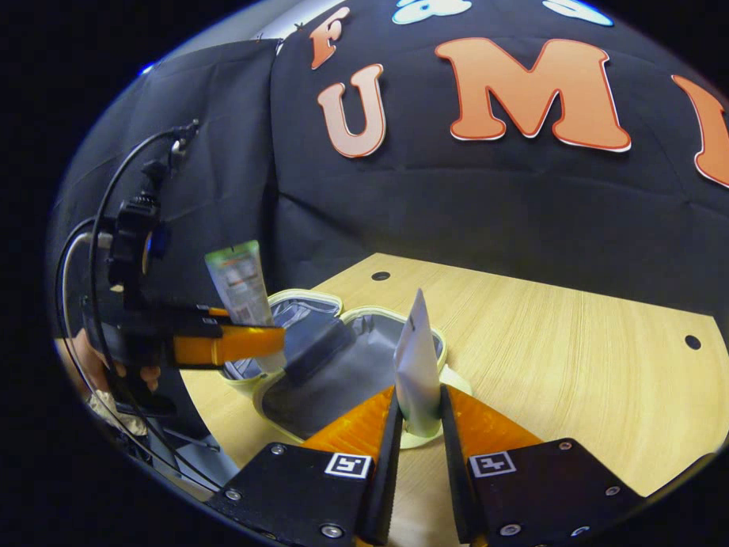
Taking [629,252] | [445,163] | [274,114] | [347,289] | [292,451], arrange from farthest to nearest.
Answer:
[274,114] > [347,289] > [445,163] > [629,252] > [292,451]

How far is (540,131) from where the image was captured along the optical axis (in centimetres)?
32.0

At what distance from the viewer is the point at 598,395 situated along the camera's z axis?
219mm

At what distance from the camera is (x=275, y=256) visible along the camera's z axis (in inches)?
42.32

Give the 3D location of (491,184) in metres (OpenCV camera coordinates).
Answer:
(0.261, -0.219, 0.463)

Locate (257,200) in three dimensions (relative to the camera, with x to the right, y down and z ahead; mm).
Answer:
(-451, -331, 944)

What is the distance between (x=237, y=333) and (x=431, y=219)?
54.8cm

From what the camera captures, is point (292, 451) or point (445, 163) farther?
point (445, 163)

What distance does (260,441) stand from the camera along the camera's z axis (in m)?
0.30

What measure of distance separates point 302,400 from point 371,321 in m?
0.21

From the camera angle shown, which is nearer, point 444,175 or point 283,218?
point 444,175

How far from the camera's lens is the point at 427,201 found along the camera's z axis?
0.60m

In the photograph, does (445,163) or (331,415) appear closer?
(331,415)

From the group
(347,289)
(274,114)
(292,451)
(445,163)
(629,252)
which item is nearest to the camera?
(292,451)

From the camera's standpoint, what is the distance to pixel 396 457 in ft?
0.24

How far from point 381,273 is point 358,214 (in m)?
0.23

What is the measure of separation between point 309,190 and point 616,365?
105.3cm

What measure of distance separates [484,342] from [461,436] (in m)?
0.39

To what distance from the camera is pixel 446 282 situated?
62.0 cm

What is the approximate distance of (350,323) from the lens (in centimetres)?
46.9

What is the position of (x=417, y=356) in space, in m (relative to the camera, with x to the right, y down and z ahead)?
(0.022, 0.041, 0.104)

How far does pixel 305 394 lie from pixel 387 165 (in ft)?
2.03

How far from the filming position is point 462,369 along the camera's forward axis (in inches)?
14.54
